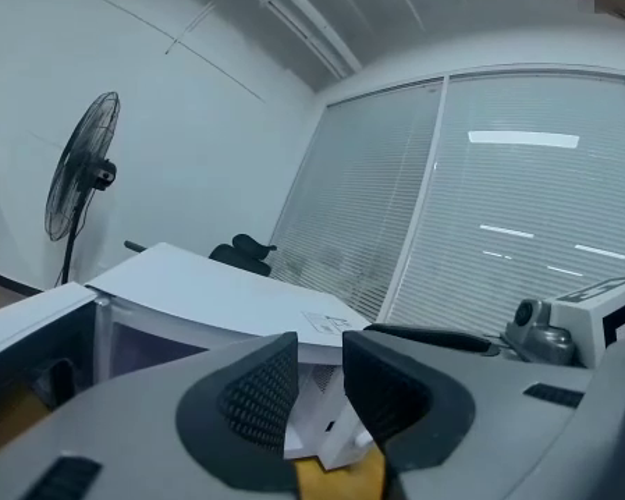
What distance separates the spot at x=290, y=77 from the camera (feet)? Return JSON.
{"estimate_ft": 5.5}
What distance separates the microwave @ x=222, y=293 from the camera (feet)? Return JSON.
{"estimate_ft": 0.9}
What distance separates the spot at x=163, y=144 from the camera (feet)? Return JSON.
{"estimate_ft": 3.9}
What distance separates the spot at x=254, y=245 from the camera (feet)? Return JSON.
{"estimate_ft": 4.7}
What distance separates the spot at x=409, y=323 from the camera (feet)? Return JSON.
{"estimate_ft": 2.8}
What distance separates the spot at x=471, y=133 from the camera (feet)? Return JSON.
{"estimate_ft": 2.6}
